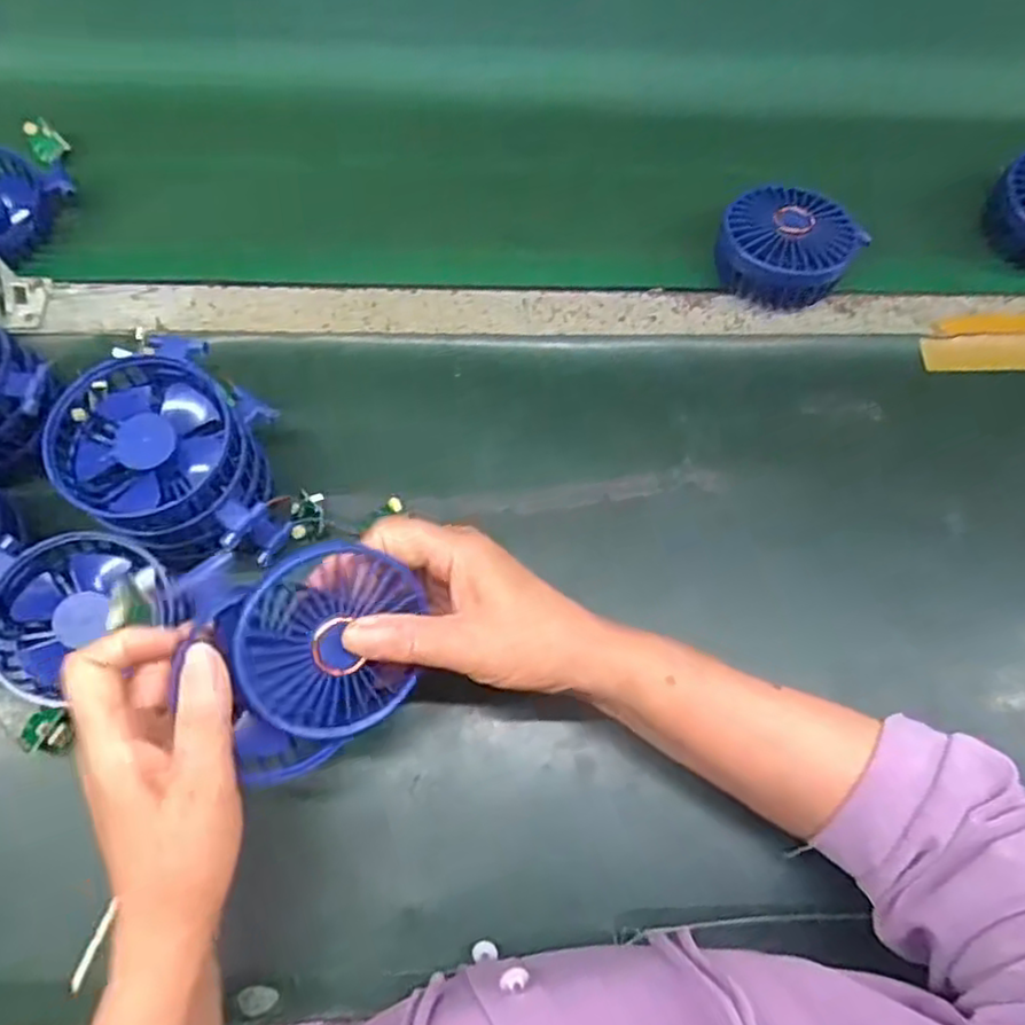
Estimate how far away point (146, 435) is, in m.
0.388
